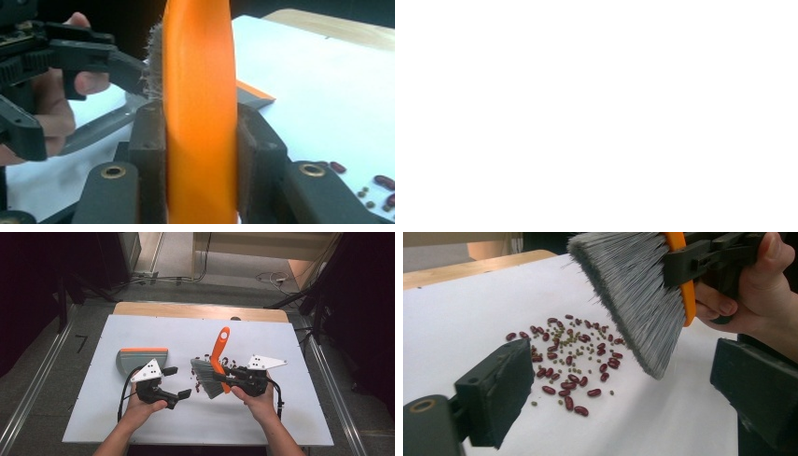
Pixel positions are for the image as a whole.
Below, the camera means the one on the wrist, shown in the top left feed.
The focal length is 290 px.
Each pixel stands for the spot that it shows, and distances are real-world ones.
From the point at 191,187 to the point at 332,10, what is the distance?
148.6 cm

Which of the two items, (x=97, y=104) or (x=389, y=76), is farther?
(x=97, y=104)

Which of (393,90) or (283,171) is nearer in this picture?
(283,171)

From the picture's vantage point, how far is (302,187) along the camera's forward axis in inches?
2.63

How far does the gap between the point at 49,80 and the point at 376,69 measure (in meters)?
0.372

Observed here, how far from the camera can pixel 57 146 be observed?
0.237 m

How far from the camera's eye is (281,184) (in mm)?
76

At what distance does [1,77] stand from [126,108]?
0.584ft

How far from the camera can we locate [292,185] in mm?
69

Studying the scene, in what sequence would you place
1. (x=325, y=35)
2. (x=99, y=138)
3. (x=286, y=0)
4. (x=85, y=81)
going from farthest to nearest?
(x=286, y=0)
(x=325, y=35)
(x=99, y=138)
(x=85, y=81)

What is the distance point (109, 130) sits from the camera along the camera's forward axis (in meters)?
0.333

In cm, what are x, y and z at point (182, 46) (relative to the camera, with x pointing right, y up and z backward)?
(-0.4, 1.7, -7.7)

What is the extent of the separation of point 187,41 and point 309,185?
4.6 centimetres

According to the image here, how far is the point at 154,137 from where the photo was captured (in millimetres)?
74

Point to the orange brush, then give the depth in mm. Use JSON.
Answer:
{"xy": [198, 135], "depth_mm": 76}

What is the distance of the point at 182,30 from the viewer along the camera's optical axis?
0.078 m

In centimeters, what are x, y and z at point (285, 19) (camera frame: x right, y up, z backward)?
(16.7, 17.8, -59.3)

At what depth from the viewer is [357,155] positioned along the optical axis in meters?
0.278
